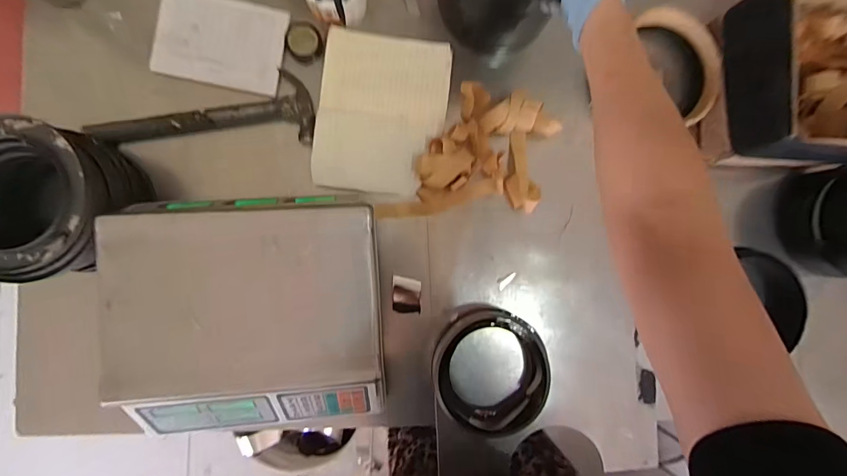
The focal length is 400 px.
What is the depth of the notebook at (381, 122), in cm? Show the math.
Edge pixels: (392, 36), (370, 192)
True span ≈ 24.5 cm
Span in the image = √((392 - 370)² + (192 - 36)²) = 158 px
Distance from the camera = focal length × true span / span in the image = 400 × 24.5 / 158 = 62.0 cm
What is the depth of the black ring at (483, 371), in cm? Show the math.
Edge pixels: (489, 305), (489, 437)
True span ≈ 20.4 cm
Span in the image = 437 - 305 = 132 px
Distance from the camera = focal length × true span / span in the image = 400 × 20.4 / 132 = 61.8 cm
